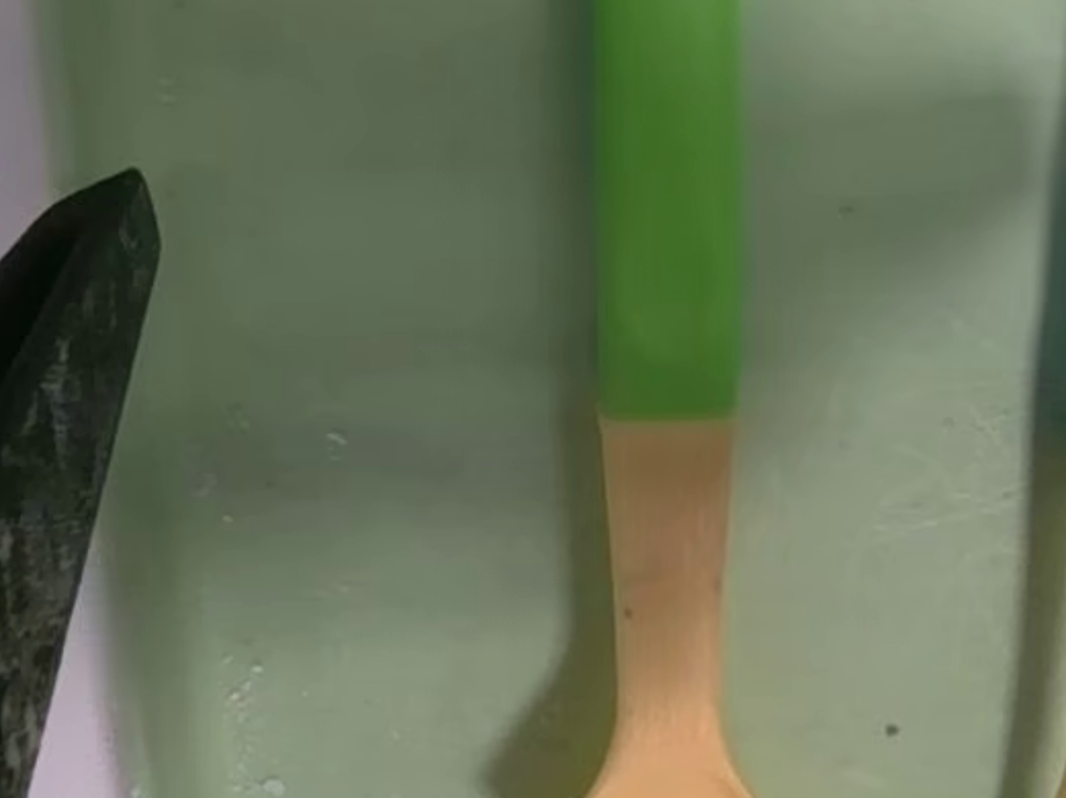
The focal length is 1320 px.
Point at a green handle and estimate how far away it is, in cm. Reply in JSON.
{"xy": [668, 113], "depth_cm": 13.3}
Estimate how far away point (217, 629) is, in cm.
15.4
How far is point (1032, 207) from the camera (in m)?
0.145
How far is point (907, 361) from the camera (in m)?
0.148
